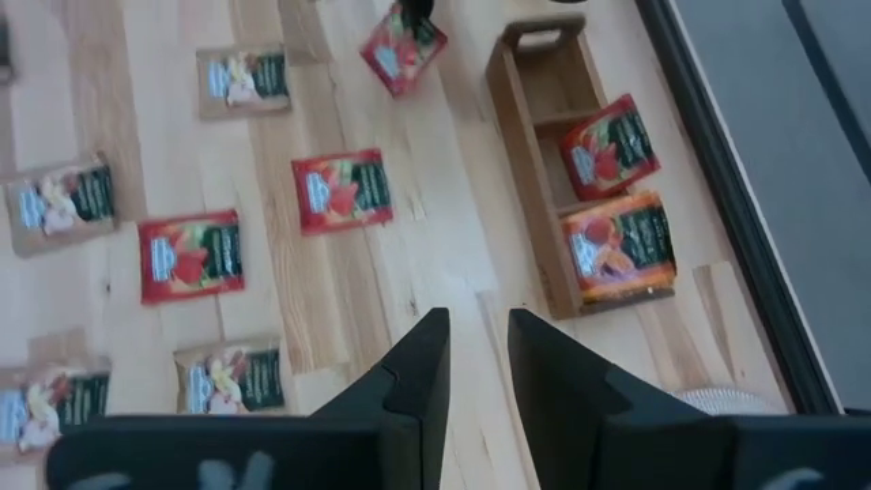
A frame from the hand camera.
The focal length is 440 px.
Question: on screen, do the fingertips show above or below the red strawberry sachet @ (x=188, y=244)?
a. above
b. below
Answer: b

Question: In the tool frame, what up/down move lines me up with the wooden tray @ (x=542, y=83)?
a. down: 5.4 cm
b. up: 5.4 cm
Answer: b

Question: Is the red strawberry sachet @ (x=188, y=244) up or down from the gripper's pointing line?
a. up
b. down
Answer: b

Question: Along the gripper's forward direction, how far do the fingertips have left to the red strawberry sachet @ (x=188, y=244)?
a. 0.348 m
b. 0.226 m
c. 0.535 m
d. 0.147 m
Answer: b

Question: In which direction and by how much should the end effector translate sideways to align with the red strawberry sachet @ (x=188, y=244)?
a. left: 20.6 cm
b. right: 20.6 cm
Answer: a

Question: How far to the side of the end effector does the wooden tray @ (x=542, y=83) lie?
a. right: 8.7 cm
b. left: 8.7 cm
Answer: a

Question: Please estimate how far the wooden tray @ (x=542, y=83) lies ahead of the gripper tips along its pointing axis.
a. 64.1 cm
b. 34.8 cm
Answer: b

